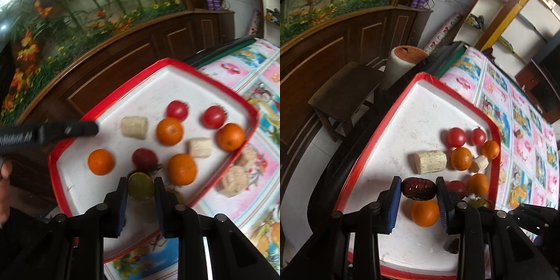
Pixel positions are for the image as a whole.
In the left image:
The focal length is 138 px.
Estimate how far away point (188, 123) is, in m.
0.181
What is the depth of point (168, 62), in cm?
22.0
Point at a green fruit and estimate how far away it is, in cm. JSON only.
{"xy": [140, 186], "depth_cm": 11.1}
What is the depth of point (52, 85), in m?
0.592
